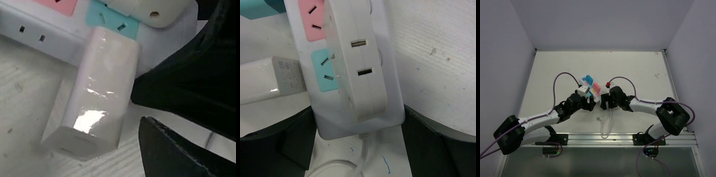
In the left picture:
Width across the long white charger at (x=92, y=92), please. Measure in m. 0.029 m.
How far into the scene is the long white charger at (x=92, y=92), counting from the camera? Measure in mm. 171 mm.
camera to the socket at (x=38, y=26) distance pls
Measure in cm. 19.5 cm.
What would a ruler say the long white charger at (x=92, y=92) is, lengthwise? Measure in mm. 73 mm.
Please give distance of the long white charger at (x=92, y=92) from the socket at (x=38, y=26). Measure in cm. 5.2 cm.
